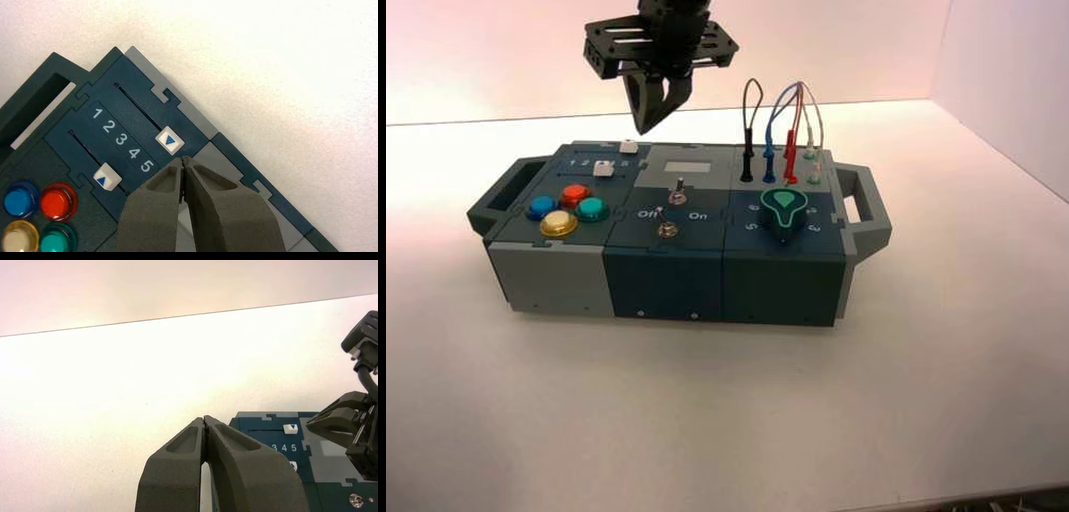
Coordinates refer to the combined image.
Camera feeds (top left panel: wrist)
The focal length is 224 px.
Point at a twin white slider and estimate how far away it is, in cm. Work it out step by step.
Location: (106, 178)
Endpoints: (99, 168), (116, 186)
Size in the image = sqrt((116 - 99)**2 + (186 - 168)**2) = 25 px
Real size ~ 1.9 cm
Distance = focal length * real size / size in the image = 224 * 1.9 / 25 = 17.0 cm
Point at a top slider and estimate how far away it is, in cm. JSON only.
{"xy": [169, 140], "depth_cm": 16.9}
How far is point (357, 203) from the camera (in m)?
0.243
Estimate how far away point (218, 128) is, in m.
0.261
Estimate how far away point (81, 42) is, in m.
0.279
